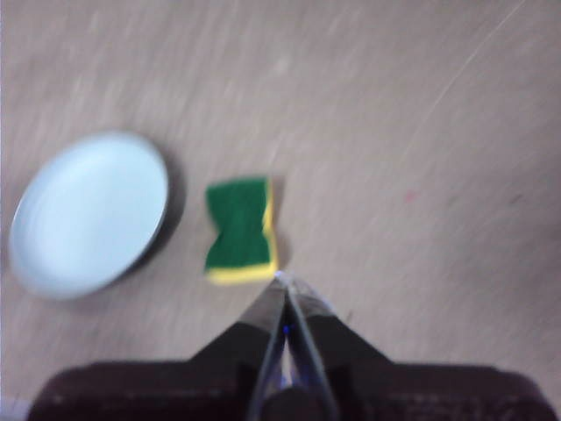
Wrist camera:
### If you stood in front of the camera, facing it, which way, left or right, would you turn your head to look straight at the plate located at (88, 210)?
right

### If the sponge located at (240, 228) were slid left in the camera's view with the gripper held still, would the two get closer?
no

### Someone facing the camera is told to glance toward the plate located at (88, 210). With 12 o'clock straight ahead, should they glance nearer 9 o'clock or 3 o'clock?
3 o'clock

